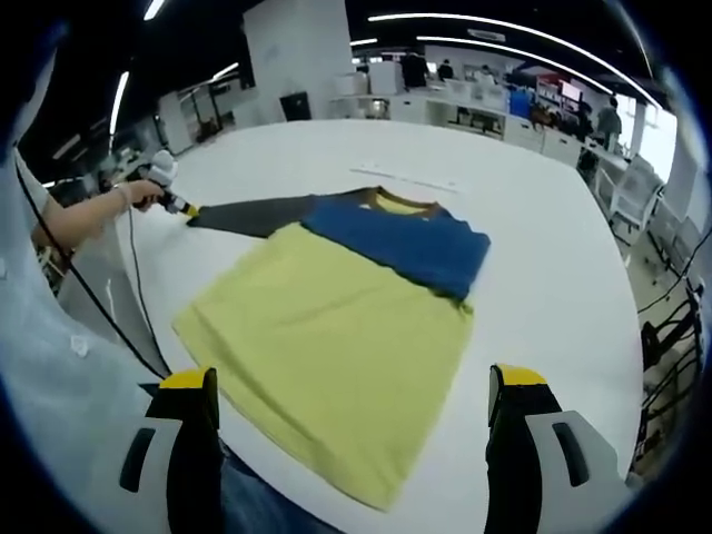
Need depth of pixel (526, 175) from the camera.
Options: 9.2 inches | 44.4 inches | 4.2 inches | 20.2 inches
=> 20.2 inches
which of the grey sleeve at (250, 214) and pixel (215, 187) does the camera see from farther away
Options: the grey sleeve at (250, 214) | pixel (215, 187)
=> pixel (215, 187)
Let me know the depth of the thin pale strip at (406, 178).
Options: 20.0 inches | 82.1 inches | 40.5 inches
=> 20.0 inches
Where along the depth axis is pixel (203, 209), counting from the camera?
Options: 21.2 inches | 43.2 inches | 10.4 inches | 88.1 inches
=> 21.2 inches
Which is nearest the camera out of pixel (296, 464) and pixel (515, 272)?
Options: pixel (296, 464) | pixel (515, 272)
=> pixel (296, 464)
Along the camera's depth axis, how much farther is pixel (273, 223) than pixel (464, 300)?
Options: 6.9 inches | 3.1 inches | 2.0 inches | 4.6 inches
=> 6.9 inches
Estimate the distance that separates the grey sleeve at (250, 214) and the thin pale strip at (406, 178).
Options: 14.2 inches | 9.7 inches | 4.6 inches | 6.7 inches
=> 14.2 inches
